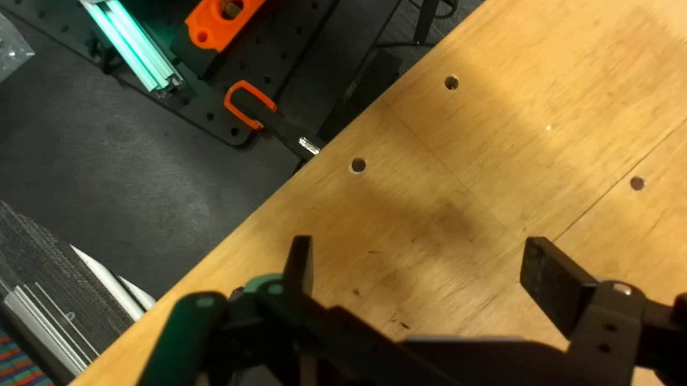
Operator: Tell me how far into the scene the wooden table located at (510, 150) sits, measured from the camera.
A) 4 cm B) 25 cm C) 7 cm D) 13 cm
Robot: B
Operator: Which is the more faraway one, the spot at pixel (556, 124) or the spot at pixel (68, 317)?
A) the spot at pixel (556, 124) B) the spot at pixel (68, 317)
Robot: B
Operator: How far would I have to move to get from the spot at pixel (535, 214) to the wooden table located at (510, 150) in a straight line?
A) 3 cm B) 7 cm C) 4 cm
Robot: C
Operator: Tell me the distance from the viewpoint to the spot at pixel (535, 214).
A) 25 cm B) 52 cm
Robot: A
Operator: How far from the camera would you say the spot at pixel (209, 222) is?
A) 57 cm B) 33 cm C) 165 cm D) 97 cm
Robot: B
